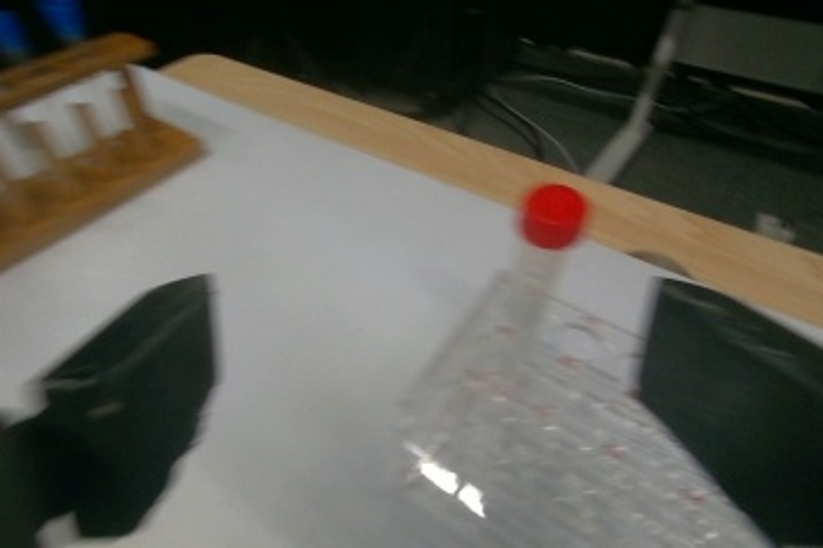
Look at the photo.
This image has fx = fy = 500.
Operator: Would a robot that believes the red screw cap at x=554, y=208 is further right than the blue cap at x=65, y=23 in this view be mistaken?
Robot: No.
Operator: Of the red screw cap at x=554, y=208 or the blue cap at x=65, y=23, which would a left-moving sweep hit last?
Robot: The blue cap.
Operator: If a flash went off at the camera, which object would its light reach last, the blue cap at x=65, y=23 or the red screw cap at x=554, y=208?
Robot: The blue cap.
